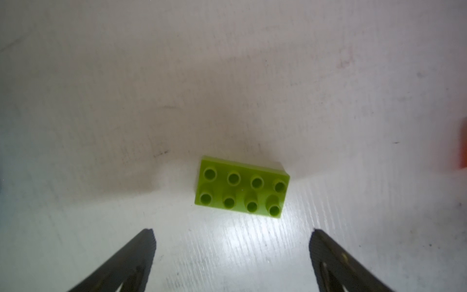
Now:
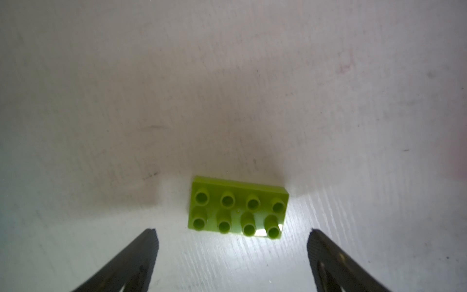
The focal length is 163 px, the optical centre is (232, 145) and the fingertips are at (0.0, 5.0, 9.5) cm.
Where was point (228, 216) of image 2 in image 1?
[233, 193]
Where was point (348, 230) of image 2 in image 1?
[341, 214]
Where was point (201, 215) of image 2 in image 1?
[209, 191]
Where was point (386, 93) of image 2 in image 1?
[380, 89]
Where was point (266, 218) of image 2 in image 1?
[268, 198]
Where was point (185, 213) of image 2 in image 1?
[192, 191]
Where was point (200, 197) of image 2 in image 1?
[208, 173]
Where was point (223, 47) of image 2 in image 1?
[235, 36]
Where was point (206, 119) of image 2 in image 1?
[217, 102]
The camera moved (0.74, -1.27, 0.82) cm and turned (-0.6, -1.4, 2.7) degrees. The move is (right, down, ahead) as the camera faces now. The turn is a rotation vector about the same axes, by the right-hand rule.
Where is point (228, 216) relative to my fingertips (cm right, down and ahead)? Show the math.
Match in image 1: (233, 193)
Lens distortion: small
With the camera's turn undone = (233, 193) rotated by (0.6, 1.4, -2.7) degrees = (239, 191)
Parallax in y = 191 - 216 = -25 px
Pixels from centre = 191 - 145 = 46 px
Depth = (focal length · move down - pixels from centre · move ahead) / parallax = (163 · (-1.27) - 46 · 0.82) / (-25) = (-207.01 - 37.72) / (-25) = -244.73 / (-25) = 9.8 cm
Right of the camera ≈ -0.2 cm
Down from the camera ≈ 4.0 cm
Offset = (right, down, depth) - fingertips = (-0.2, 4.0, 9.8) - (0.0, 5.0, 9.5) = (-0.2, -1.0, 0.3) cm
Between the fingers? maybe
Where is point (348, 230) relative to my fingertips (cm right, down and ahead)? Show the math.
Match in image 1: (341, 214)
Lens distortion: small
With the camera's turn undone = (341, 214) rotated by (0.6, 1.4, -2.7) degrees = (350, 208)
Parallax in y = 208 - 230 = -22 px
Pixels from centre = 208 - 145 = 63 px
Depth = (focal length · move down - pixels from centre · move ahead) / parallax = (163 · (-1.27) - 63 · 0.82) / (-22) = (-207.01 - 51.66) / (-22) = -258.67 / (-22) = 11.8 cm
Right of the camera ≈ 8.4 cm
Down from the camera ≈ 5.7 cm
Offset = (right, down, depth) - fingertips = (8.4, 5.7, 11.8) - (0.0, 5.0, 9.5) = (8.4, 0.7, 2.3) cm
Between the fingers? no
